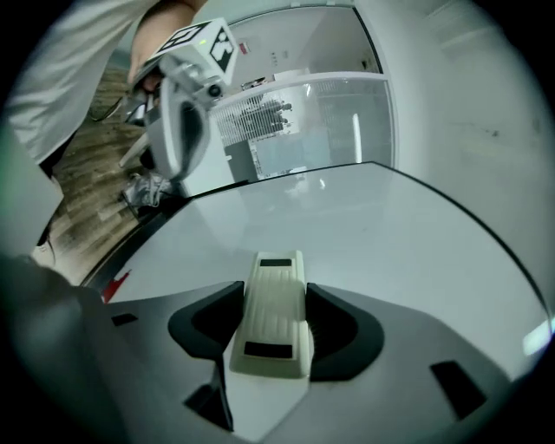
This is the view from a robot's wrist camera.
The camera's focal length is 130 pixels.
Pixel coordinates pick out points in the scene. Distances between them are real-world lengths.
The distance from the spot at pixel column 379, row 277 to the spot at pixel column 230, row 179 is 123.3 centimeters.
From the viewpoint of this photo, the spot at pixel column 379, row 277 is 11.0 centimeters away.
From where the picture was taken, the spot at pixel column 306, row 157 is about 107.8 centimeters away.
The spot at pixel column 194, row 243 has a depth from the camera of 25.6 centimeters.
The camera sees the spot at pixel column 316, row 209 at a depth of 25.2 centimeters.
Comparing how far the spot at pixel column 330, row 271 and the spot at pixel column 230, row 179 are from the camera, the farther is the spot at pixel column 230, row 179.
